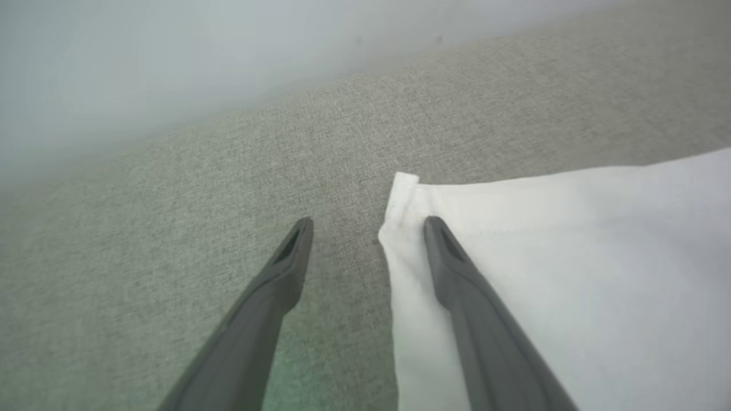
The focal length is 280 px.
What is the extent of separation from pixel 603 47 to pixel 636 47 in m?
0.020

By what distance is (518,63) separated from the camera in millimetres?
146

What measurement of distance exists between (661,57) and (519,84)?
3.44 inches

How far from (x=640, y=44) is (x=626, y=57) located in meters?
0.021

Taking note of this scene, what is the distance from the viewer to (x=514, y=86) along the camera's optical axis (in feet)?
0.455

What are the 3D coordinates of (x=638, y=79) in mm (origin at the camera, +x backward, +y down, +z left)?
(-134, -71, -140)

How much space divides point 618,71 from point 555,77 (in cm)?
3.4

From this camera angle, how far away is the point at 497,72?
0.474 ft

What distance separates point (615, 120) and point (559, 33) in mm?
74

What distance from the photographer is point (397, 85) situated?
148 millimetres

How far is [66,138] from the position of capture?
0.248 meters

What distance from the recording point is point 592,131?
12.2cm

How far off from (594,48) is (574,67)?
25mm

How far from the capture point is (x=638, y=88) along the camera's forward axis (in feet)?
0.429

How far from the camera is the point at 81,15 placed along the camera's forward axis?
0.591ft

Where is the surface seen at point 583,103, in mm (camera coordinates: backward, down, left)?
(-130, -56, -106)

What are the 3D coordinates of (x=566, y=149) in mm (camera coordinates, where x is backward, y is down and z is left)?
(-119, -30, -88)

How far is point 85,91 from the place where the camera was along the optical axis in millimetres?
222
